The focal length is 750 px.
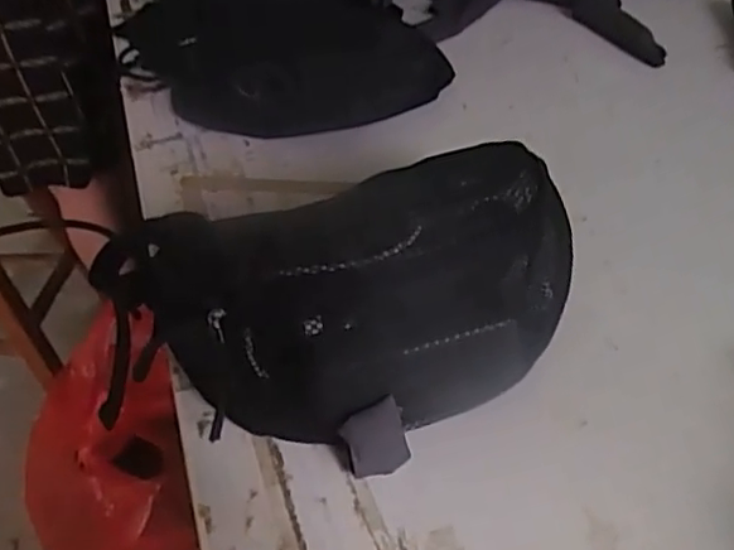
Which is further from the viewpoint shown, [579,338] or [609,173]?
[609,173]

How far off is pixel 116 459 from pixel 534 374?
0.767 metres

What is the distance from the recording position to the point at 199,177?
0.718 meters

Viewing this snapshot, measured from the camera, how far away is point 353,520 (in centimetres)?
43.2

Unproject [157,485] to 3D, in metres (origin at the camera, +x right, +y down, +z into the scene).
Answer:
(-0.283, 0.285, 1.077)

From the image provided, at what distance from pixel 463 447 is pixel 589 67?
464mm

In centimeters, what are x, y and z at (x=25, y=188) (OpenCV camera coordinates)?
(-57.9, -15.0, 133.4)

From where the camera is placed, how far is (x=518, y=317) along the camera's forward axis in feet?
1.458

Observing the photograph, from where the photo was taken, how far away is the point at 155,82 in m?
0.847

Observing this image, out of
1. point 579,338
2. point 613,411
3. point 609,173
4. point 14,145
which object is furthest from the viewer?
point 14,145

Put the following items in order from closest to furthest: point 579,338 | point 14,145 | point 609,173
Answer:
1. point 579,338
2. point 609,173
3. point 14,145

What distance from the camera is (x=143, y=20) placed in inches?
38.39

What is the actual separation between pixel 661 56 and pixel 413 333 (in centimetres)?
48.5

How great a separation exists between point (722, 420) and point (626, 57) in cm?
44.1

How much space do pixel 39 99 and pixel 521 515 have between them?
1034 mm

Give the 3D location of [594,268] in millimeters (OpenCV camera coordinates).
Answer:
(172, -5, 555)

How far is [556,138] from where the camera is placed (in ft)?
2.218

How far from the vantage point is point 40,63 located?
115.2 cm

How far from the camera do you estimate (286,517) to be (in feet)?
1.451

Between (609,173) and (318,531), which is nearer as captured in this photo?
(318,531)

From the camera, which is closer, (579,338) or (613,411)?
(613,411)

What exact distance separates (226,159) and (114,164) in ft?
1.959

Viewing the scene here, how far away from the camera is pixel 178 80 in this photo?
0.815 m
